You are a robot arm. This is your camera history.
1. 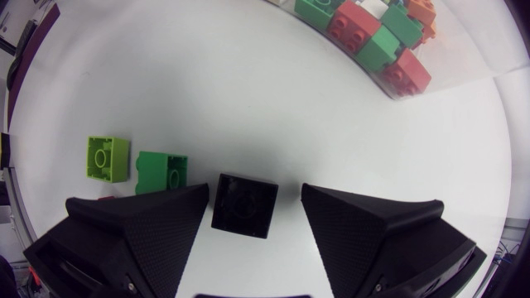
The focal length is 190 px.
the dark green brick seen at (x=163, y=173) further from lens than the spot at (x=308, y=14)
nope
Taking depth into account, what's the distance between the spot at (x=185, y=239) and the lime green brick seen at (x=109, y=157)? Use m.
0.085 m
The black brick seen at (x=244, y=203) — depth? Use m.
0.097 m
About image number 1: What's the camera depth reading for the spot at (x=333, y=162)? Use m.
0.121 m
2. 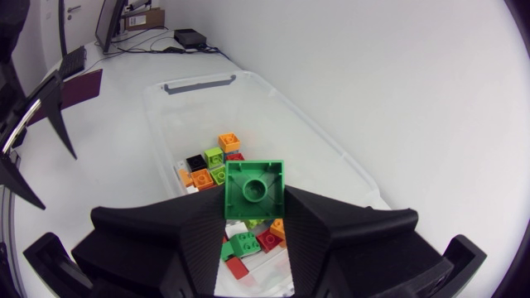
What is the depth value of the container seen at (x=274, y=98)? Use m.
0.279 m
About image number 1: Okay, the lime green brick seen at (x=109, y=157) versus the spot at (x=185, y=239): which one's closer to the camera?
the spot at (x=185, y=239)
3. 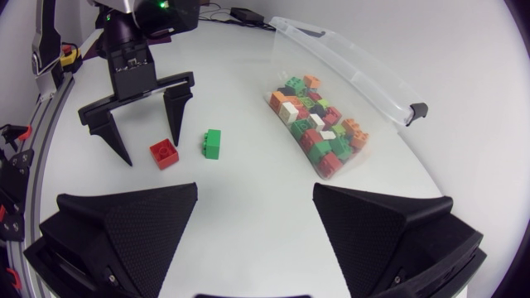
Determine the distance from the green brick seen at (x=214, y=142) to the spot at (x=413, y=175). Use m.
0.490 m
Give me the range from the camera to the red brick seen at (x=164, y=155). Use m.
0.237 m
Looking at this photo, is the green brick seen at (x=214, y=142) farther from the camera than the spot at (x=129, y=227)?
yep
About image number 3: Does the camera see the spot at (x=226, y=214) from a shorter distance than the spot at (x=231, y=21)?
yep
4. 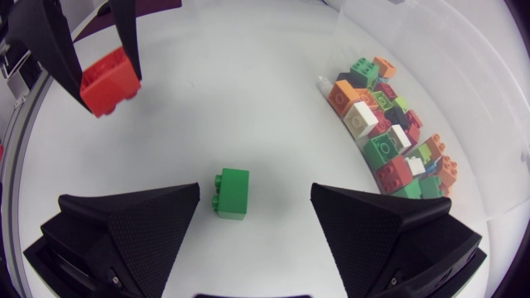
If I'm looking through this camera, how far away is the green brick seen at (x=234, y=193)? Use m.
0.122 m
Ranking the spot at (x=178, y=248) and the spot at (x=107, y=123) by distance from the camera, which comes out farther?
the spot at (x=107, y=123)
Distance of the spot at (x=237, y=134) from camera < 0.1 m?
nope
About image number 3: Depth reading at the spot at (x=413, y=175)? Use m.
0.365 m
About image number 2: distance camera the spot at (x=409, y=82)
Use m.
0.294 m
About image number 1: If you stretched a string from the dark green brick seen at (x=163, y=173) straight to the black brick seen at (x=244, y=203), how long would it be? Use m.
0.046 m
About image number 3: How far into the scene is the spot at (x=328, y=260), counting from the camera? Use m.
0.202 m
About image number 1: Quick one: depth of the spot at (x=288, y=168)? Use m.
0.121 m
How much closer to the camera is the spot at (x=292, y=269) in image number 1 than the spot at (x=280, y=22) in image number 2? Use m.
0.413 m
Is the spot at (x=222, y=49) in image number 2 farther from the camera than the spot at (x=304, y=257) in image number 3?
yep
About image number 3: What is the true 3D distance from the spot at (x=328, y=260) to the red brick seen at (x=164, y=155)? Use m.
0.267 m
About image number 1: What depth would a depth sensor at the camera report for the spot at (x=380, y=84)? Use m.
0.123 m
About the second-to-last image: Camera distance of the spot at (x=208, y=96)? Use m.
0.377 m
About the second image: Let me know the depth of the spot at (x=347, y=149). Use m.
0.482 m
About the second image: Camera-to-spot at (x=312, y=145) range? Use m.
0.238 m
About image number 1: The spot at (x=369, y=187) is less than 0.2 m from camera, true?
yep
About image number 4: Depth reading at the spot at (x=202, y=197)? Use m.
0.147 m
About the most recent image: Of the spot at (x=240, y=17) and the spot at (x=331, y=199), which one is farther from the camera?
the spot at (x=240, y=17)
